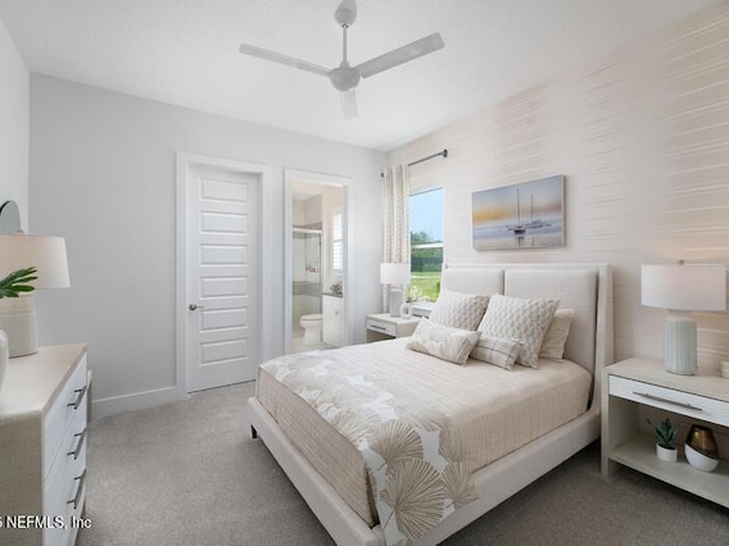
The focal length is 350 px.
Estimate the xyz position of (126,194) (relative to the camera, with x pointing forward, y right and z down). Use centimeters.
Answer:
(305, -207, -68)

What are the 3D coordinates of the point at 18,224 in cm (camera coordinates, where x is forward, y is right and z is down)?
(234, -231, -32)

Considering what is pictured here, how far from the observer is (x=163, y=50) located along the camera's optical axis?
243 cm

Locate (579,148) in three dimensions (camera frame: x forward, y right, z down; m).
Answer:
(2.69, 1.65, -0.96)

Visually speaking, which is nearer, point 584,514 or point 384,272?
point 584,514

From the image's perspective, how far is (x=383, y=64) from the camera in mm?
1956

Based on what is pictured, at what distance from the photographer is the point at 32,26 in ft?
7.19

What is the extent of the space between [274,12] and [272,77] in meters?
0.74

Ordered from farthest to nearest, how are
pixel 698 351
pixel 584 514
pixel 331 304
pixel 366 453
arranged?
pixel 331 304 → pixel 698 351 → pixel 584 514 → pixel 366 453

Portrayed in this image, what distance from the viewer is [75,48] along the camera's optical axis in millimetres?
2405

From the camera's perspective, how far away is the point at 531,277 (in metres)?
2.80

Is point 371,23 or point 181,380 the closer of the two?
point 371,23

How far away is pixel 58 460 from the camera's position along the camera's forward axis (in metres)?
1.21

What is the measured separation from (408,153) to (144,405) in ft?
12.6

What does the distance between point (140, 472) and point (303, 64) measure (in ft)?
8.57

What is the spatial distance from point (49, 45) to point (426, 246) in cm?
360

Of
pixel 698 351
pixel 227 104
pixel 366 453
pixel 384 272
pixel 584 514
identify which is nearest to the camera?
pixel 366 453

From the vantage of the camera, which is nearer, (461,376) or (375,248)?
(461,376)

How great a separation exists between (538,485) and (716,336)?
1.37 m

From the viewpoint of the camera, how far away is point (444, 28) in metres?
2.22

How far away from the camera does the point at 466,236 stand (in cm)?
358

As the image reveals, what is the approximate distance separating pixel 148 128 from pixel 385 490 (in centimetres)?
343

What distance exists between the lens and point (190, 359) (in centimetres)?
348
